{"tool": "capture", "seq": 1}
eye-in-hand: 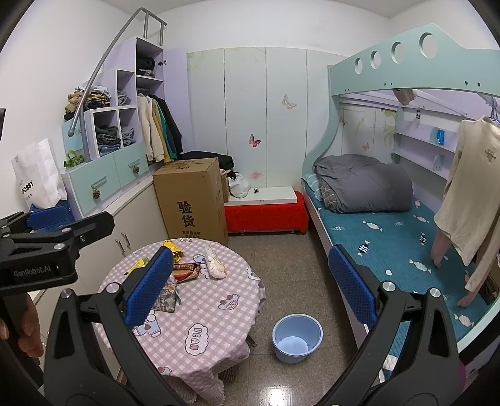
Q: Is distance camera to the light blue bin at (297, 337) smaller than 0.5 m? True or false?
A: false
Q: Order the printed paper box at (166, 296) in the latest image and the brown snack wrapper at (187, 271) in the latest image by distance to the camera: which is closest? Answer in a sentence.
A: The printed paper box is closer to the camera.
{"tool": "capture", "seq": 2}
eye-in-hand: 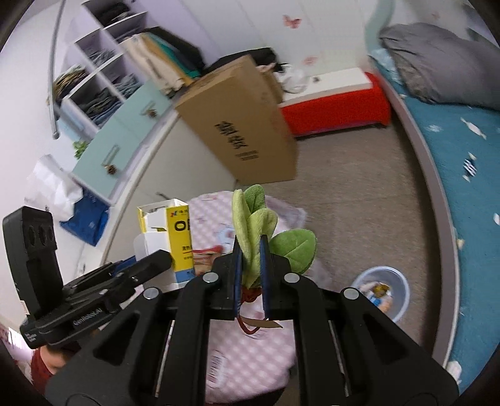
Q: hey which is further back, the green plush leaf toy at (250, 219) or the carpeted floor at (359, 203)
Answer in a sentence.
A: The more distant is the carpeted floor.
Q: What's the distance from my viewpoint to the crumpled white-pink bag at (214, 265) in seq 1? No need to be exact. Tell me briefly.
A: Maybe 0.57 m.
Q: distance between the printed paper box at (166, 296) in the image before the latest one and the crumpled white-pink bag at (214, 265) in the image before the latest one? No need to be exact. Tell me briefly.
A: Around 0.19 m.
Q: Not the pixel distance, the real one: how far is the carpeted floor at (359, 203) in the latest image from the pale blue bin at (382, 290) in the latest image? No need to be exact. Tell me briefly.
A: ~0.54 m
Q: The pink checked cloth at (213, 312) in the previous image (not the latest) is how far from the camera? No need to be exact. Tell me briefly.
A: Estimated at 0.45 m.
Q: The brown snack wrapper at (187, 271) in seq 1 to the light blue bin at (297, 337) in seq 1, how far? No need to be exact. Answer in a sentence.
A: The distance is about 0.82 m.
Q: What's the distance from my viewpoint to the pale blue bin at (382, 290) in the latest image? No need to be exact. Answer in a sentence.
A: It's roughly 0.63 m from the lens.
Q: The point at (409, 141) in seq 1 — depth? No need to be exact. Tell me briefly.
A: About 1.50 m.
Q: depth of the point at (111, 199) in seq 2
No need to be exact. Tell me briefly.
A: About 0.77 m from the camera.
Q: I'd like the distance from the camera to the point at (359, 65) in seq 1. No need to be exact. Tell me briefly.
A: About 1.02 m.
